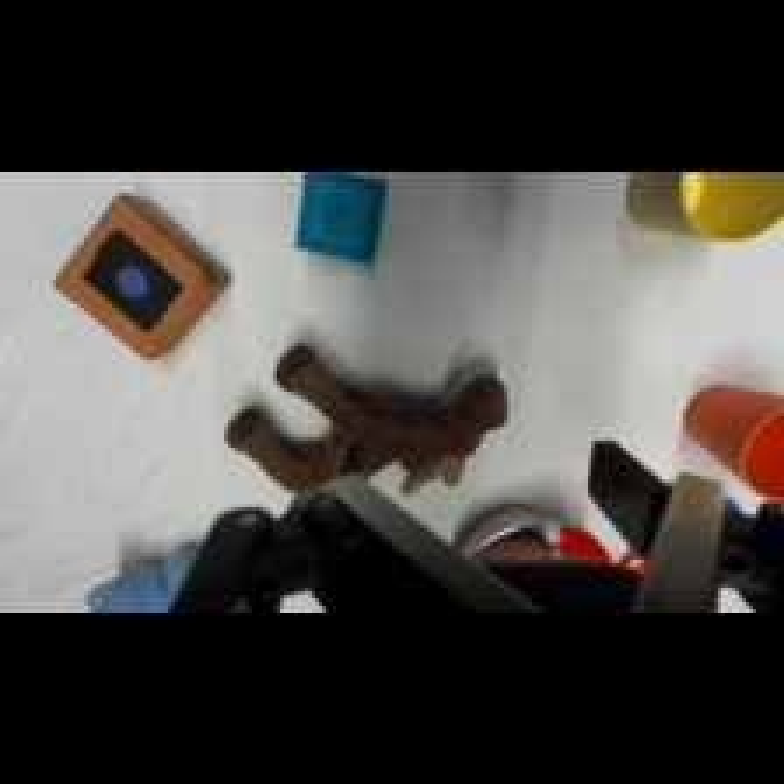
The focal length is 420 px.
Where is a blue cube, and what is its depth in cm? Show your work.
Location: (341, 218)
Edge pixels: (298, 209), (381, 222)
Apparent size = √((381 - 298)² + (222 - 209)²) = 84 px
Physical size ≈ 5.8 cm
Distance = focal length × physical size / apparent size = 420 × 5.8 / 84 = 29.0 cm
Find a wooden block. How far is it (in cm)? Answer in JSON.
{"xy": [141, 274], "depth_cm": 31.4}
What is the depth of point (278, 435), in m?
0.39
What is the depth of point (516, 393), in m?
0.39
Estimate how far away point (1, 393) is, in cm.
37.4
